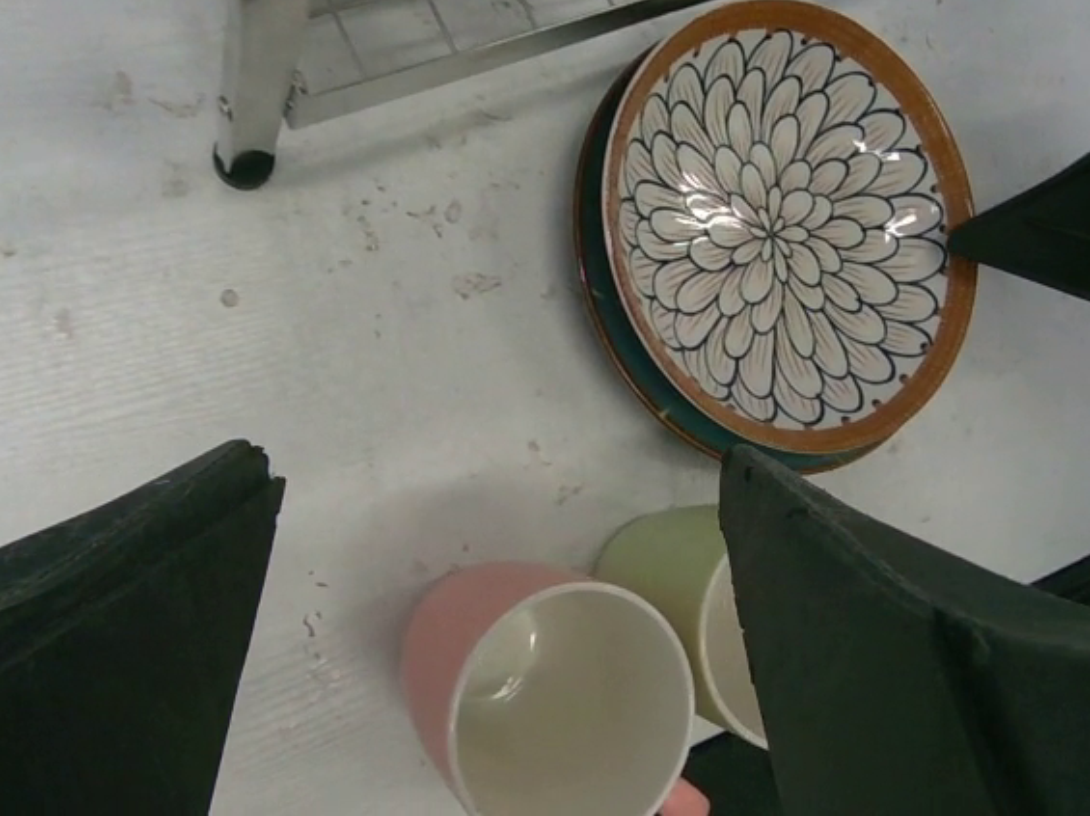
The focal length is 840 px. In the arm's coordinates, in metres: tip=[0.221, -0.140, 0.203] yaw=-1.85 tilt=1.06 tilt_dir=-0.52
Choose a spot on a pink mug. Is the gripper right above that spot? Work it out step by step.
Pink mug: at (545, 662)
Where the gripper would land: (315, 463)
Gap right in the picture ≈ 0.092 m
Gap up in the picture ≈ -0.079 m
Picture right, in the arm's axes = (cos(yaw), sin(yaw)) = (cos(-1.85), sin(-1.85)) = (-0.276, -0.961)
Picture up, in the arm's axes = (-sin(yaw), cos(yaw)) = (0.961, -0.276)
Move = gap right * picture right + gap up * picture up = 0.092 * (-0.276, -0.961) + (-0.079) * (0.961, -0.276) = (-0.101, -0.067) m
Target = tip + move = (0.221, -0.140) + (-0.101, -0.067) = (0.120, -0.207) m
Distance to move = sqrt((-0.101)^2 + (-0.067)^2) = 0.121 m
Lined up (within 0.02 m)? 0.121 >= 0.02, so no
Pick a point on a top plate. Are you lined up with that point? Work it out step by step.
Top plate: at (782, 161)
Where the gripper would land: (315, 463)
Gap right in the picture ≈ 0.211 m
Gap up in the picture ≈ 0.148 m
Picture right, in the arm's axes = (cos(yaw), sin(yaw)) = (cos(-1.85), sin(-1.85)) = (-0.276, -0.961)
Picture up, in the arm's axes = (-sin(yaw), cos(yaw)) = (0.961, -0.276)
Move = gap right * picture right + gap up * picture up = 0.211 * (-0.276, -0.961) + 0.148 * (0.961, -0.276) = (0.084, -0.244) m
Target = tip + move = (0.221, -0.140) + (0.084, -0.244) = (0.305, -0.384) m
Distance to move = sqrt(0.084^2 + (-0.244)^2) = 0.258 m
Lined up (within 0.02 m)? 0.258 >= 0.02, so no
